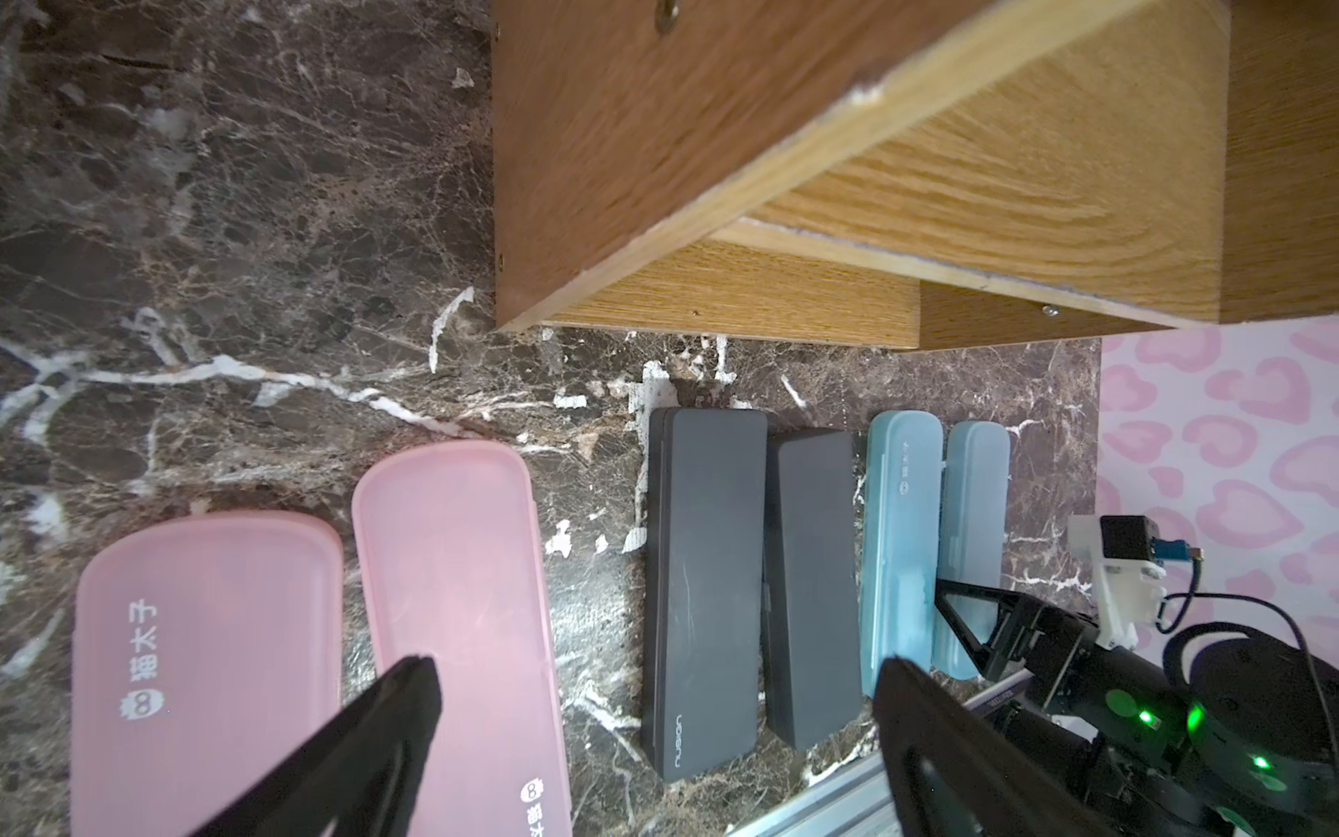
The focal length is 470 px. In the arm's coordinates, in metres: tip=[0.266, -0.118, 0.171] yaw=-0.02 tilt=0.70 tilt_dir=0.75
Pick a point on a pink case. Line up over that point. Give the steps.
Pink case: pixel (443, 507)
Where the gripper would land: (498, 533)
Error right in the picture ≈ -0.023 m
Error up in the picture ≈ 0.014 m
Picture right, in the arm's axes = (cos(yaw), sin(yaw)) = (cos(-0.02), sin(-0.02)) = (1.000, -0.020)
Picture up, in the arm's axes = (-sin(yaw), cos(yaw)) = (0.020, 1.000)
Move = error right × picture right + error up × picture up = -0.023 × (1.000, -0.020) + 0.014 × (0.020, 1.000) = (-0.023, 0.014) m
Target = tip + move = (0.266, -0.118) + (-0.023, 0.014) = (0.243, -0.104) m
Length of the move = √((-0.023)² + 0.014²) = 0.027 m
Lined up already (within 0.02 m)? 0.027 ≥ 0.02, so no
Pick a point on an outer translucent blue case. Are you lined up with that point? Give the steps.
Outer translucent blue case: pixel (904, 466)
Where the gripper would land: (498, 533)
Error right in the picture ≈ 0.306 m
Error up in the picture ≈ 0.013 m
Picture right, in the arm's axes = (cos(yaw), sin(yaw)) = (cos(-0.02), sin(-0.02)) = (1.000, -0.020)
Picture up, in the arm's axes = (-sin(yaw), cos(yaw)) = (0.020, 1.000)
Move = error right × picture right + error up × picture up = 0.306 × (1.000, -0.020) + 0.013 × (0.020, 1.000) = (0.306, 0.007) m
Target = tip + move = (0.266, -0.118) + (0.306, 0.007) = (0.572, -0.111) m
Length of the move = √(0.306² + 0.007²) = 0.306 m
Lined up (within 0.02 m)? 0.306 ≥ 0.02, so no
